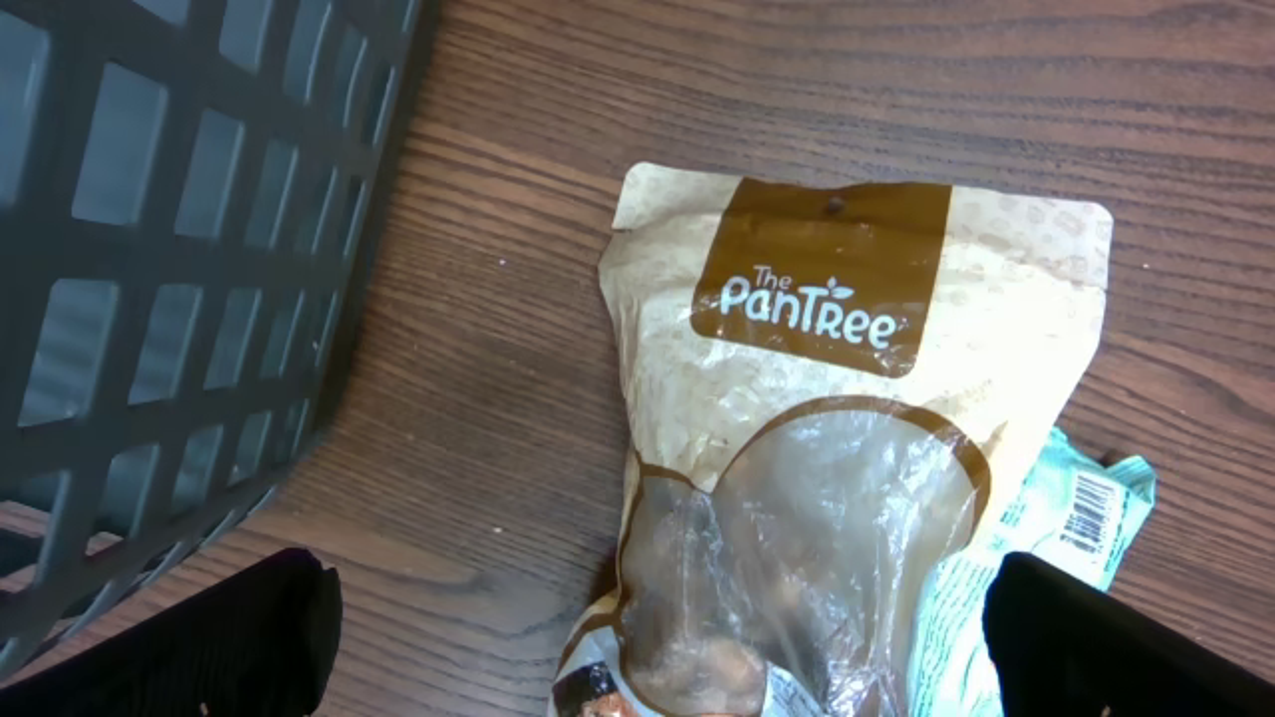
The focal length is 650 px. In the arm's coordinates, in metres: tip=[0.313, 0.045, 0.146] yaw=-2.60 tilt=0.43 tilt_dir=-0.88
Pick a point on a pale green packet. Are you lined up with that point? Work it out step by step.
Pale green packet: at (1078, 510)
Spot straight below the gripper: (659, 456)
Error right in the picture ≈ 0.140 m
Error up in the picture ≈ -0.019 m
Picture right, in the arm's axes = (cos(yaw), sin(yaw)) = (cos(-2.60), sin(-2.60)) = (-0.857, -0.516)
Picture up, in the arm's axes = (-sin(yaw), cos(yaw)) = (0.516, -0.857)
Move = error right * picture right + error up * picture up = 0.140 * (-0.857, -0.516) + (-0.019) * (0.516, -0.857) = (-0.130, -0.056) m
New position = tip + move = (0.313, 0.045) + (-0.130, -0.056) = (0.183, -0.011) m
Length of the move = sqrt((-0.130)^2 + (-0.056)^2) = 0.142 m
Lined up (within 0.02 m)? 0.142 >= 0.02, so no
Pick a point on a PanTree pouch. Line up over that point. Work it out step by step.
PanTree pouch: at (861, 321)
Spot straight below the gripper: (659, 456)
Error right in the picture ≈ 0.060 m
Error up in the picture ≈ 0.043 m
Picture right, in the arm's axes = (cos(yaw), sin(yaw)) = (cos(-2.60), sin(-2.60)) = (-0.857, -0.516)
Picture up, in the arm's axes = (-sin(yaw), cos(yaw)) = (0.516, -0.857)
Move = error right * picture right + error up * picture up = 0.060 * (-0.857, -0.516) + 0.043 * (0.516, -0.857) = (-0.029, -0.068) m
New position = tip + move = (0.313, 0.045) + (-0.029, -0.068) = (0.284, -0.023) m
Length of the move = sqrt((-0.029)^2 + (-0.068)^2) = 0.074 m
Lined up before moving (within 0.02 m)? 0.074 >= 0.02, so no
